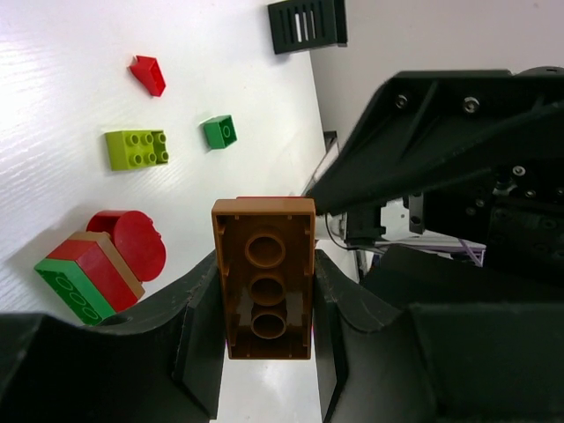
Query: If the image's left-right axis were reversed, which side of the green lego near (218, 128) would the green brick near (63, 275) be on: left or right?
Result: right
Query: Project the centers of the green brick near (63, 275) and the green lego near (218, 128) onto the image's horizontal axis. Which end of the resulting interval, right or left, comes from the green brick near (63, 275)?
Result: left
